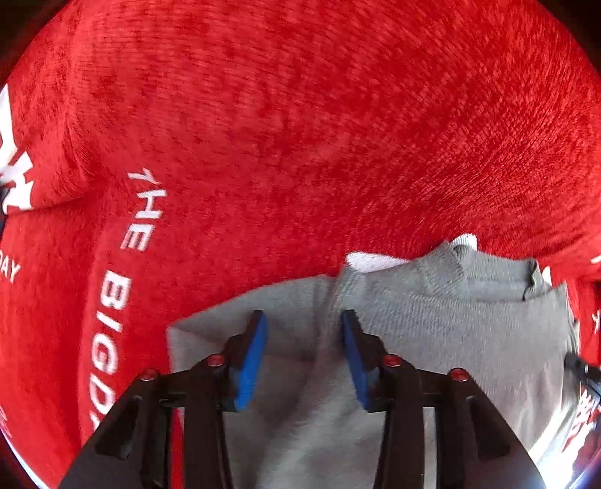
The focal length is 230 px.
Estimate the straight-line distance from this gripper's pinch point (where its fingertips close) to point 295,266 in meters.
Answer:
0.03

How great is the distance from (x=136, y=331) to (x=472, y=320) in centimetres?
21.7

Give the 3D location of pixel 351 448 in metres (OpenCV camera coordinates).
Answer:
(0.025, 0.098, 0.086)

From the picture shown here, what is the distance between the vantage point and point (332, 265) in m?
0.13

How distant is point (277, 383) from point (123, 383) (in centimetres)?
10.2

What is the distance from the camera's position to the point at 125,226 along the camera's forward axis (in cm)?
14.1

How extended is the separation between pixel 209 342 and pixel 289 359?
1.61 inches

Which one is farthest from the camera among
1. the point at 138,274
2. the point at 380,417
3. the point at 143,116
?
the point at 138,274

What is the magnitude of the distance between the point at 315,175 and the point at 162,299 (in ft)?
0.37

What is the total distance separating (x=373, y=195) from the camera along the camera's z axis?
0.12m

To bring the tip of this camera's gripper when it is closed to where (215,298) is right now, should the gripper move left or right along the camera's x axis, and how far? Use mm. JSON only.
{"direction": "left", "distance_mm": 48}

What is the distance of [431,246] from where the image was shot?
0.14 m

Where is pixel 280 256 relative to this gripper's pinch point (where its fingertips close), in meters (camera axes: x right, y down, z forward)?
(-0.012, -0.034, 0.003)

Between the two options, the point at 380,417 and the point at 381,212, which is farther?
the point at 381,212

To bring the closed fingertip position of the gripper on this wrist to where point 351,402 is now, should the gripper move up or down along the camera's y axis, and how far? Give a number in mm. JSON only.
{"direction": "down", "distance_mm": 35}

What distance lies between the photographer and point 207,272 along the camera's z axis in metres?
0.13

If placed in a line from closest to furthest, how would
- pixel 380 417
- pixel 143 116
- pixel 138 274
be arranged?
pixel 143 116, pixel 380 417, pixel 138 274

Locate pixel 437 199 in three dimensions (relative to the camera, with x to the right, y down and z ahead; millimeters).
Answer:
(78, -32, 114)

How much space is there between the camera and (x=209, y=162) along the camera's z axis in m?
0.11

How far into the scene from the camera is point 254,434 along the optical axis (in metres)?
0.09

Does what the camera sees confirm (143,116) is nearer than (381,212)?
Yes

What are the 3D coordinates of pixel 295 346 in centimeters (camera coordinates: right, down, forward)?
(-0.3, 4.6, 11.3)

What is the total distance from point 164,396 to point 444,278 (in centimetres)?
16.3

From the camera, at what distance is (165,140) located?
8.8 cm

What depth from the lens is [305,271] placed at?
132mm

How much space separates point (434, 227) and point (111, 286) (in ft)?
0.72
